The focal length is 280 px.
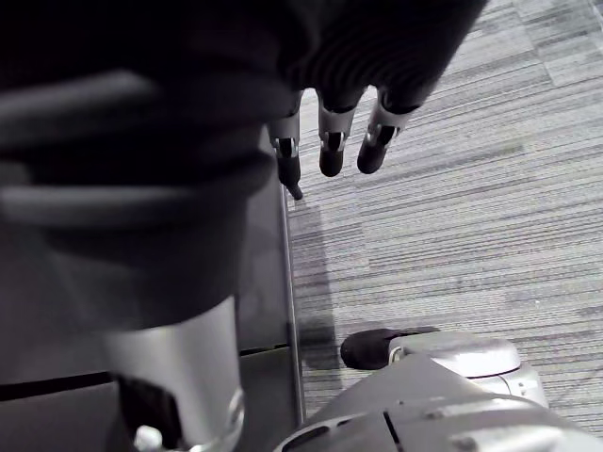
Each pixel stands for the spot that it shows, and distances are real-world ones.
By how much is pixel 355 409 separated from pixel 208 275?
12.2 cm

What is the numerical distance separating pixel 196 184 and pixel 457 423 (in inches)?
5.34

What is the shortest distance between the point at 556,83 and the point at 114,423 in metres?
0.870

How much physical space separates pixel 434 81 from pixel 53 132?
4.15 inches

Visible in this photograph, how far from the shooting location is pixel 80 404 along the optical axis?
0.124 meters

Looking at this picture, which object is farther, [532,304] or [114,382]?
[532,304]

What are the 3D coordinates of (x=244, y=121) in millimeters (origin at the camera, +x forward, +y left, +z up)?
(65, 12, 26)

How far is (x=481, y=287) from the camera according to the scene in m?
0.533

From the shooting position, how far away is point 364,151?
17.1 cm

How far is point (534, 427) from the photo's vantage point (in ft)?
0.342

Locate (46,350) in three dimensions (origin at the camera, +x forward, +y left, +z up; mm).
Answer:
(117, 103, -47)

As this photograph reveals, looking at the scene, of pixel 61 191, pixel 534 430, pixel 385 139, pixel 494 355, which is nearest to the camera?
pixel 61 191

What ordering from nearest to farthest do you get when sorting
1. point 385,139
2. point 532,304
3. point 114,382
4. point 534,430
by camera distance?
point 534,430 < point 114,382 < point 385,139 < point 532,304

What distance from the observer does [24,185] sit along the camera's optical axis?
69 millimetres

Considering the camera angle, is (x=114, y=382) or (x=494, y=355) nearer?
(x=114, y=382)

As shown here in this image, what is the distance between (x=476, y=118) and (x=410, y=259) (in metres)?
0.342

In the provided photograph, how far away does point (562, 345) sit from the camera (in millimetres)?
478

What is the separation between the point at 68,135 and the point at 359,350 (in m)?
0.561

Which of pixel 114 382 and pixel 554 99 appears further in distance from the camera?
pixel 554 99

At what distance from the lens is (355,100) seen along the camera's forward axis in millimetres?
119

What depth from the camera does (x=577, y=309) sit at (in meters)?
0.484

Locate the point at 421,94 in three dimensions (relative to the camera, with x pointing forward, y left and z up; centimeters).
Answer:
(9.7, -4.2, 4.8)

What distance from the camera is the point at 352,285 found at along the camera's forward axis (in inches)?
23.30
